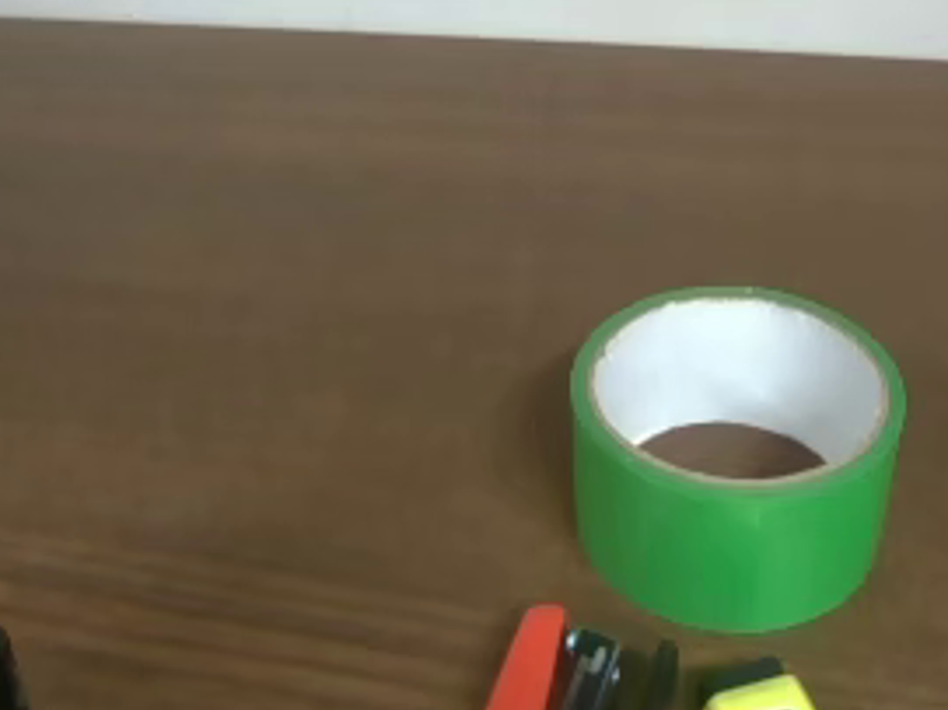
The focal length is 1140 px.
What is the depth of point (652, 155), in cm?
51.7
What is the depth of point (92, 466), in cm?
35.4
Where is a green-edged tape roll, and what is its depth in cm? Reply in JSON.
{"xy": [736, 554], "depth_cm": 28.0}
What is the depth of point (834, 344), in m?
0.32
